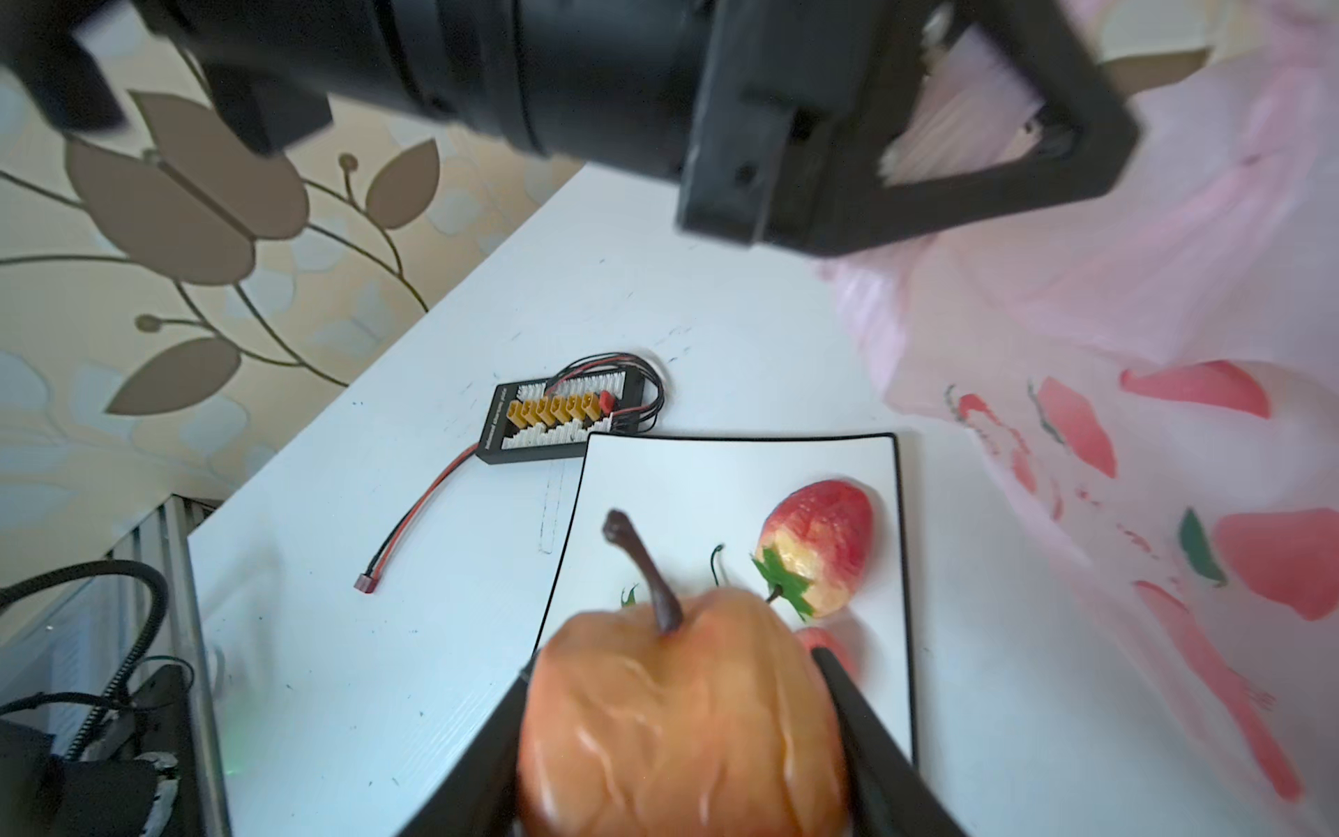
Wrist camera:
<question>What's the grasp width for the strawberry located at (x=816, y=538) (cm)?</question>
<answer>5.4 cm</answer>
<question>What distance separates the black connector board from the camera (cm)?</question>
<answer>37.4 cm</answer>
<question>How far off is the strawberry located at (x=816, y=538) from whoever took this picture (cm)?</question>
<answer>24.1 cm</answer>
